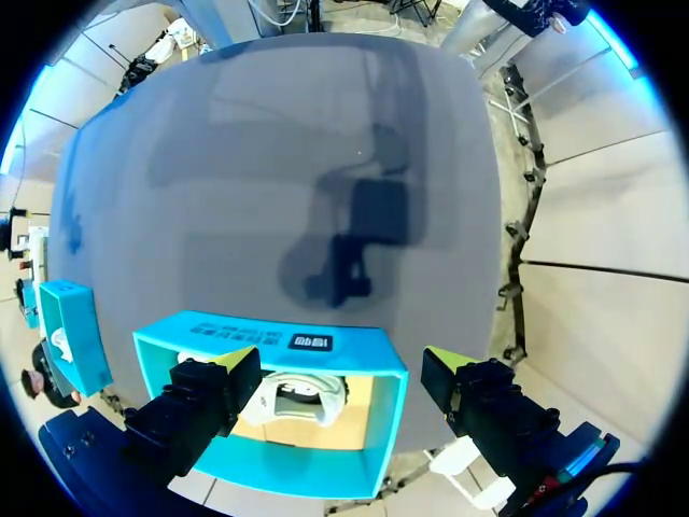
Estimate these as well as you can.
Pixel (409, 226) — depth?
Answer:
14.0 inches
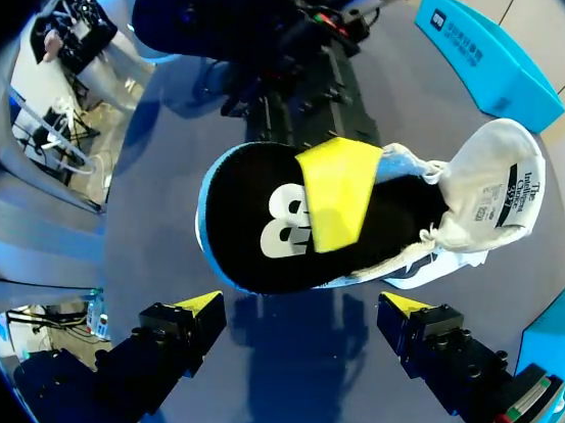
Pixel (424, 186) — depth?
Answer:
4.5 inches
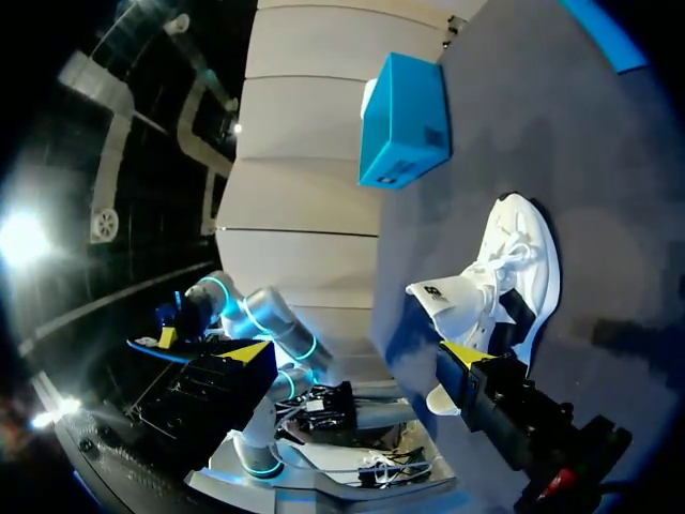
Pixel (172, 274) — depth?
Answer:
154.4 inches
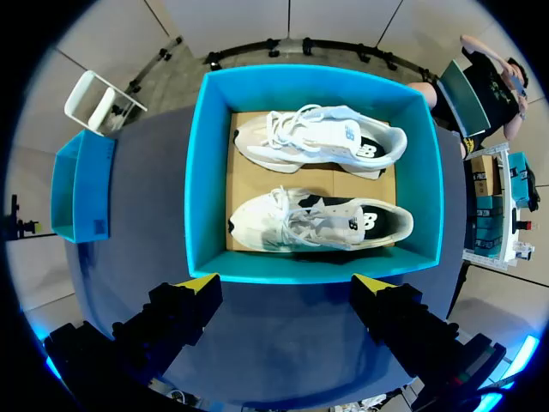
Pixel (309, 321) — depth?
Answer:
13.5 inches
